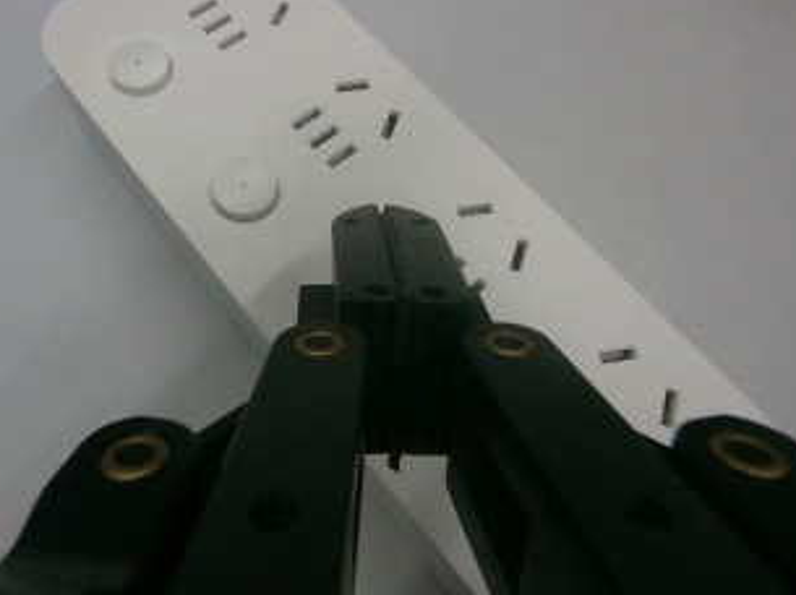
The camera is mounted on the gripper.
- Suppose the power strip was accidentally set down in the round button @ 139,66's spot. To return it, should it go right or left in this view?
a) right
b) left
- a
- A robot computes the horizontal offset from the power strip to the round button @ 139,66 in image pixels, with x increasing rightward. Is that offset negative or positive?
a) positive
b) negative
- b
